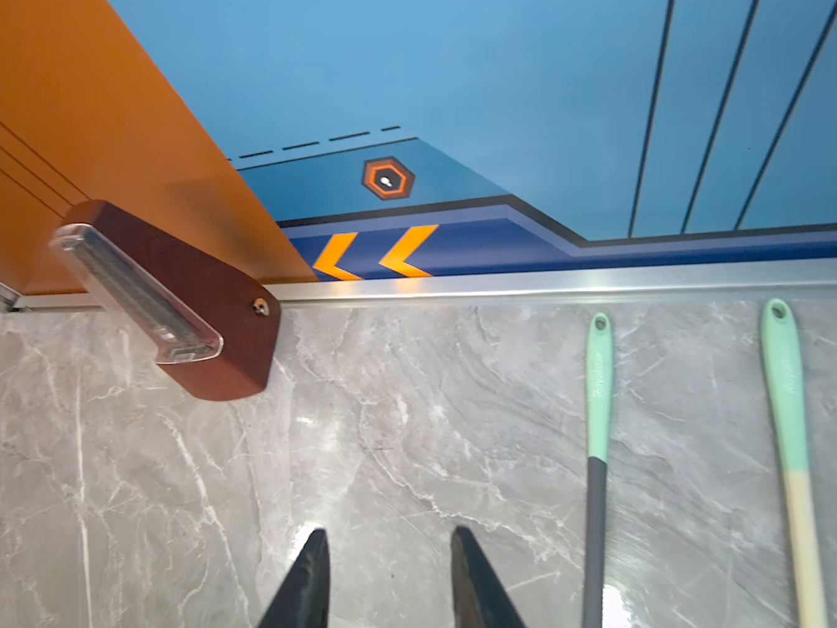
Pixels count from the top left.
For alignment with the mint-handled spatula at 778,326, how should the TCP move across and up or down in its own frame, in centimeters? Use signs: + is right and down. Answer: [26.4, 4.9]
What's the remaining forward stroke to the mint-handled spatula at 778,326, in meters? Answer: 0.191
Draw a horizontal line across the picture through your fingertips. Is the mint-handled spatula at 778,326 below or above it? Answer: above
